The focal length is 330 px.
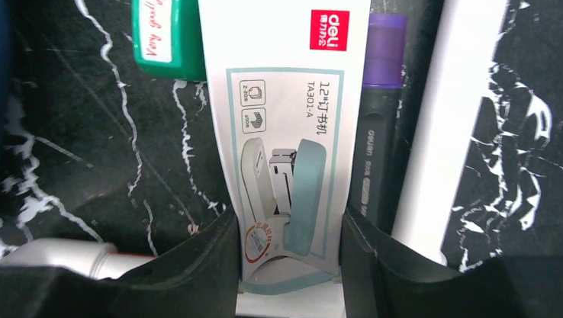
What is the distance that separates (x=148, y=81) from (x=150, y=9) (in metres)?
0.06

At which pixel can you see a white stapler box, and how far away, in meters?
(286,97), 0.115 meters

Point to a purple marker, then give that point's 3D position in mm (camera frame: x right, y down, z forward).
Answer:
[374, 136], at (45, -11, 159)

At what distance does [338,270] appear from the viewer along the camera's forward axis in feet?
0.46

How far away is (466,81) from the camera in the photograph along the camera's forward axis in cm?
14.4

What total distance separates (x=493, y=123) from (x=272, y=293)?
0.477ft

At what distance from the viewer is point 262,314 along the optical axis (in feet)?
0.56

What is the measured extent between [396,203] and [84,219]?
174mm

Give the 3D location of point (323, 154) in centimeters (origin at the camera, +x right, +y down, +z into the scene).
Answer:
(1.5, -0.2, 12.2)

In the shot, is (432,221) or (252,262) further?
(432,221)

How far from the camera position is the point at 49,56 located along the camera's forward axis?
0.17 metres

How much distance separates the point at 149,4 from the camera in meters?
0.11

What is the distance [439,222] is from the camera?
15.9cm

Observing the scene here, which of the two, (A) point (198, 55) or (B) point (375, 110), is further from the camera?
(B) point (375, 110)

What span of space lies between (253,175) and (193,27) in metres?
0.06

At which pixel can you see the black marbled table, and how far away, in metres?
[545, 174], 0.180 metres

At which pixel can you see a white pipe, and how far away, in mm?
[439, 113], 149 mm

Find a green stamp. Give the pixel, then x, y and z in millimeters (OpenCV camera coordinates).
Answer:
(168,29), at (-38, -43, 113)

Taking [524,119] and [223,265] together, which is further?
[524,119]

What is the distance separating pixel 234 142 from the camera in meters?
0.12

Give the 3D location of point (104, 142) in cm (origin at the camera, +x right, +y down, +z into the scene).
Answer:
(-9.2, -0.8, 17.6)

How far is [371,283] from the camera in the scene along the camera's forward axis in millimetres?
82
